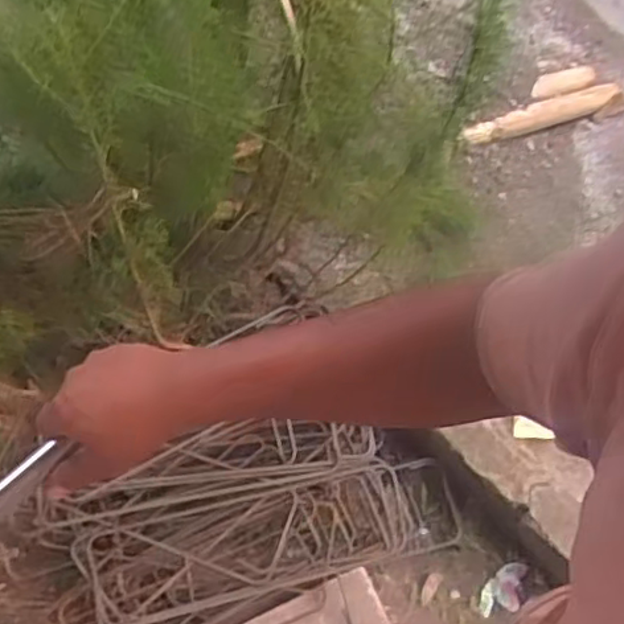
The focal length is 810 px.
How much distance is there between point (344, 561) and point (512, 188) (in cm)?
78.6

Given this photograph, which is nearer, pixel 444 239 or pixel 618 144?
pixel 444 239

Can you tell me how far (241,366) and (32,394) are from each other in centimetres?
95.2

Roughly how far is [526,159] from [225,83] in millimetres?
689

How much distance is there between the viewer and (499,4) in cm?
172.3

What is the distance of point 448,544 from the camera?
1395 millimetres

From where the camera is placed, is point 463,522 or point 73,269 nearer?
point 73,269

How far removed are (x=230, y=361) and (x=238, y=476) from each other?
2.771 ft

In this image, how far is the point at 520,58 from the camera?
5.889 feet

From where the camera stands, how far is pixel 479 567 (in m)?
1.372

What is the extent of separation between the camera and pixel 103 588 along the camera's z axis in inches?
52.18

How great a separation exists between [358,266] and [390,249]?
0.222ft

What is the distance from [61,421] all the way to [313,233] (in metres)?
0.936

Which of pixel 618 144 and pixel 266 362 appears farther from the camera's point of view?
pixel 618 144

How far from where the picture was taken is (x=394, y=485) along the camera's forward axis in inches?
56.42

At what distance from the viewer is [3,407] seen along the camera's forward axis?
136.2 centimetres

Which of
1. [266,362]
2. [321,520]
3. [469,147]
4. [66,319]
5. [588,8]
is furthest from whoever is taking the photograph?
[588,8]

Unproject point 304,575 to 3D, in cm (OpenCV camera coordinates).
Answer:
(-1.2, 43.1, 130.9)

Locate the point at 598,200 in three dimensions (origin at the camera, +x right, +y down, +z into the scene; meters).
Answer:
(0.576, -0.225, 1.605)

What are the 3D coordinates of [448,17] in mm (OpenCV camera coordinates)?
(295, -632, 1733)

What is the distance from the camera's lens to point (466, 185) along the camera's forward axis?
5.074ft

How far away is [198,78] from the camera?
1147 millimetres

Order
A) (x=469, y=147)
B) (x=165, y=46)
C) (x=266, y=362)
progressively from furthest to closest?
(x=469, y=147), (x=165, y=46), (x=266, y=362)
